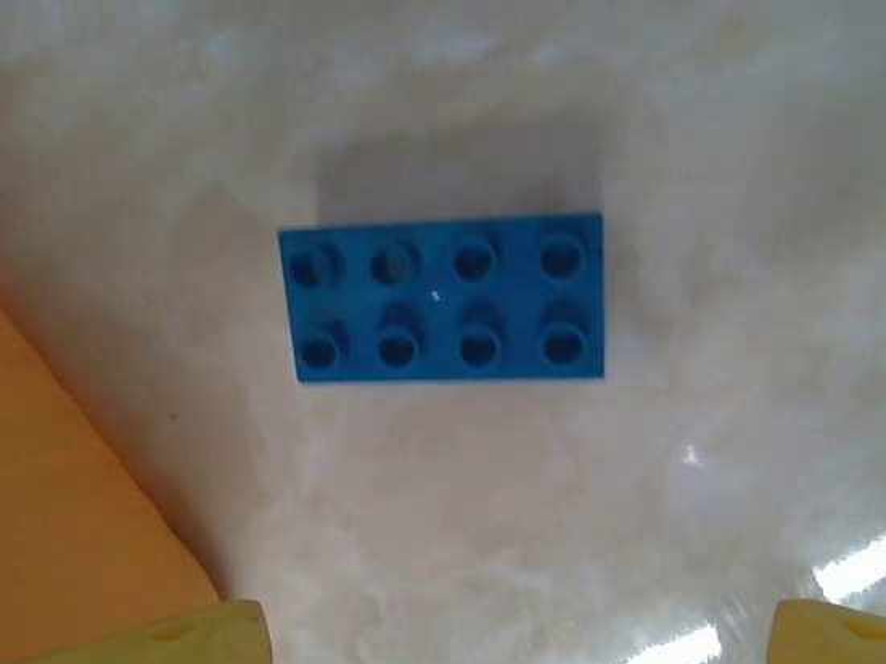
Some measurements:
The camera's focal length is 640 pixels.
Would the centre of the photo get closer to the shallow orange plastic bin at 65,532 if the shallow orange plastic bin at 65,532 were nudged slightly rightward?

Yes.

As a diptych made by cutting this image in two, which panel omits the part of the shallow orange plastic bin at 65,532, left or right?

Right.

